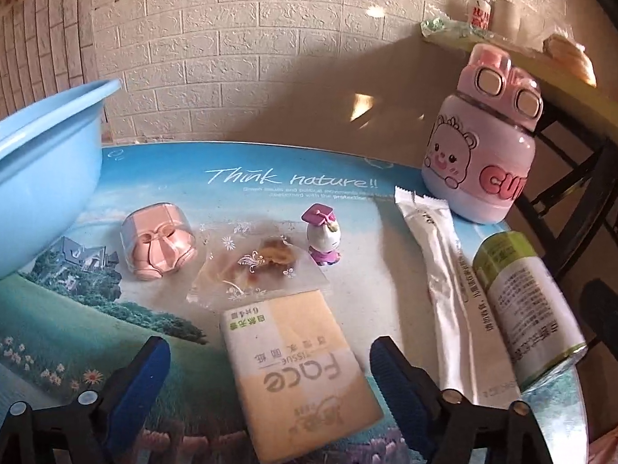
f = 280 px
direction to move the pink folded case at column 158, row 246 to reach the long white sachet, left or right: right
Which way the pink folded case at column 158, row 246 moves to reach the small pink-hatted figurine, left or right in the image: right.
